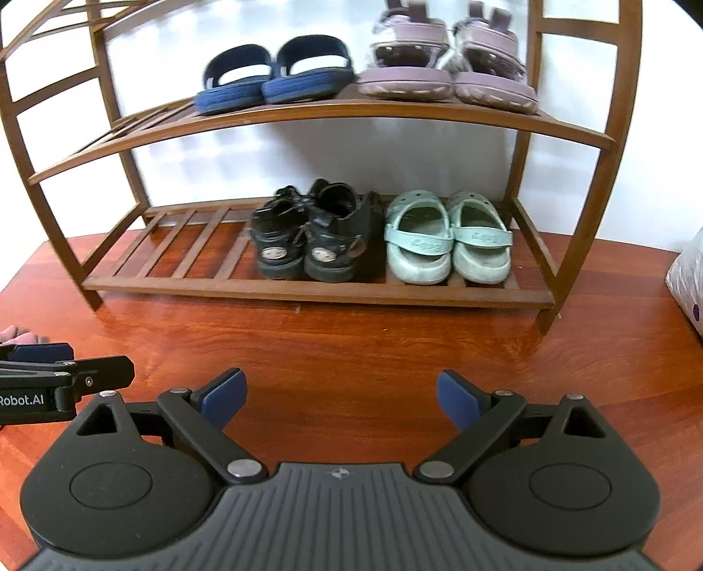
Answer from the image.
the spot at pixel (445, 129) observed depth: 42.0 centimetres.
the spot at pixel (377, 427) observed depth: 29.4 centimetres.
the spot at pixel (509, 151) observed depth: 42.8 centimetres.
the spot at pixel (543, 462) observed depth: 5.1 centimetres.
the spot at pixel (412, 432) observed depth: 28.8 centimetres.
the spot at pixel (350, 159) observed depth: 47.2 centimetres.
